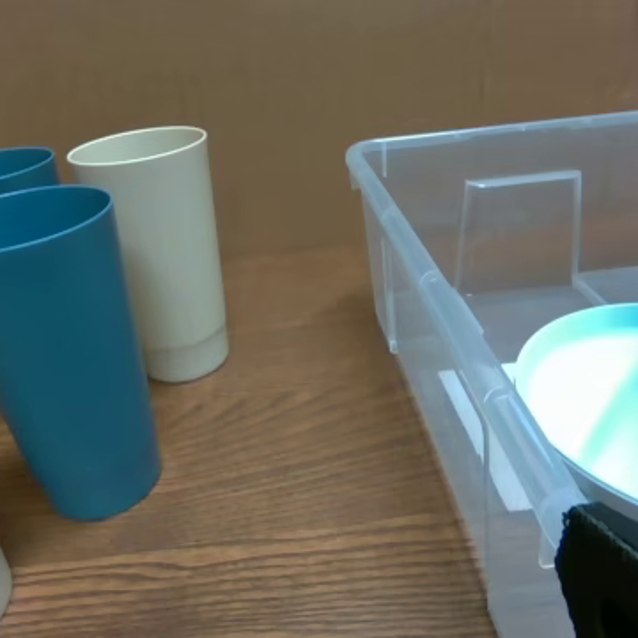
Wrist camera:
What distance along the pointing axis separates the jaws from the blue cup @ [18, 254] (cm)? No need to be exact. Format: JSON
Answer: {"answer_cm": 15}
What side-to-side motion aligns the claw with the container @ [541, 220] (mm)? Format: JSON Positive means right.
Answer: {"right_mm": 202}
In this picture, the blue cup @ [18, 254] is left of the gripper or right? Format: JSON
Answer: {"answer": "left"}
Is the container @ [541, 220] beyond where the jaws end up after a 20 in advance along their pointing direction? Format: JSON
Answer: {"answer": false}
